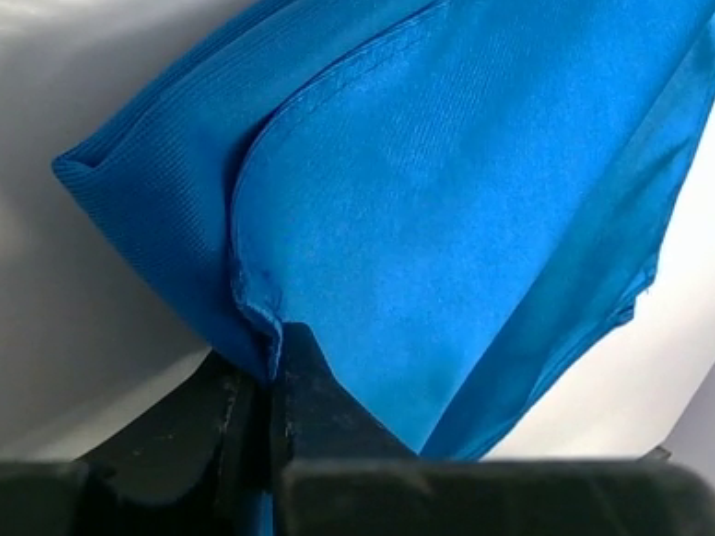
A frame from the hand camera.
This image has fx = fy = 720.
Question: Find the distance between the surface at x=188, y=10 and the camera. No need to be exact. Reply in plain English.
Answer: 11 centimeters.

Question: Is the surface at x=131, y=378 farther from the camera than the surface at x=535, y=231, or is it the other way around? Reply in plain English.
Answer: I think the surface at x=535, y=231.

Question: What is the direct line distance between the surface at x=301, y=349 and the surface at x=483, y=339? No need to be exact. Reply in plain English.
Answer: I'd say 13 centimeters.

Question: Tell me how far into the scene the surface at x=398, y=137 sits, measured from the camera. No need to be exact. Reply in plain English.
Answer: Approximately 15 centimeters.

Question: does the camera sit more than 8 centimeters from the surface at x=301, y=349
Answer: Yes

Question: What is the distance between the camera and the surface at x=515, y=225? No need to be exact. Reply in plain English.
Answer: That's 21 centimeters.

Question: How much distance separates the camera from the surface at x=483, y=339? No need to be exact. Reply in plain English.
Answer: Roughly 24 centimeters from the viewpoint.

